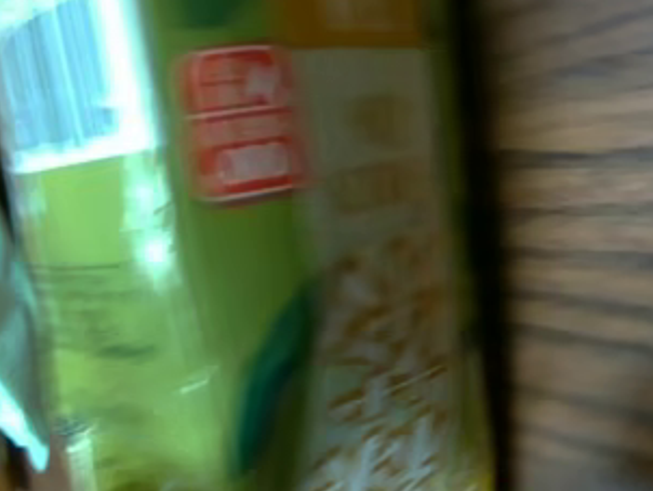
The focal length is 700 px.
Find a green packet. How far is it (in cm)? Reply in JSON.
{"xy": [217, 59], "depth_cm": 7.4}
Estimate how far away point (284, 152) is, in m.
0.078
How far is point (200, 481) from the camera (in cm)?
8.2
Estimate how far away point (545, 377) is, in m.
0.107
